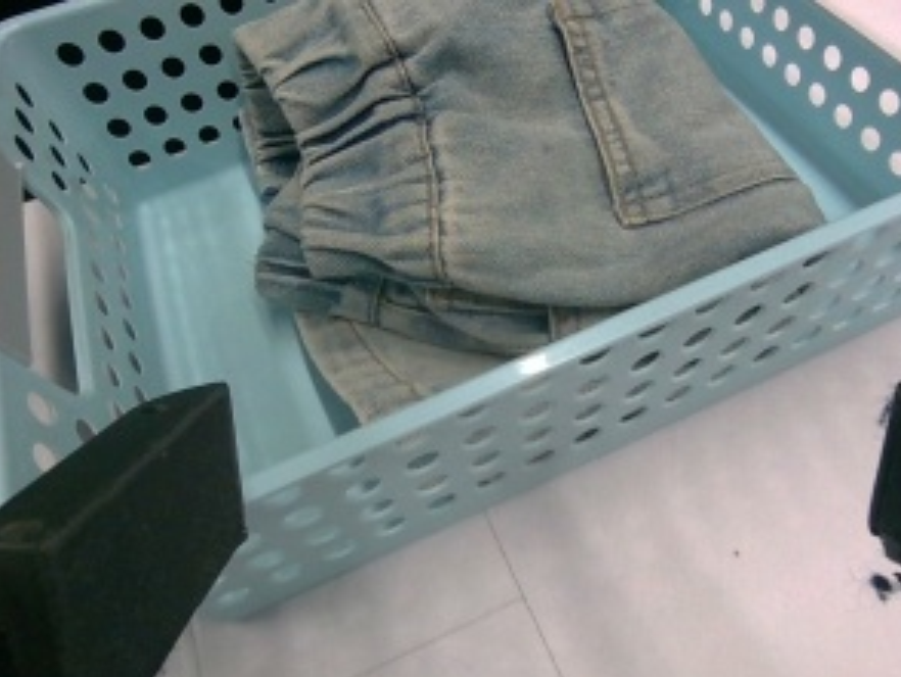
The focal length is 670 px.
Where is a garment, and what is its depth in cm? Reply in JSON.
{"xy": [519, 170], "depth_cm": 20.0}
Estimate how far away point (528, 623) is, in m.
0.183
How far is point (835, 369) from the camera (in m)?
0.216
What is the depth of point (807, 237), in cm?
14.3
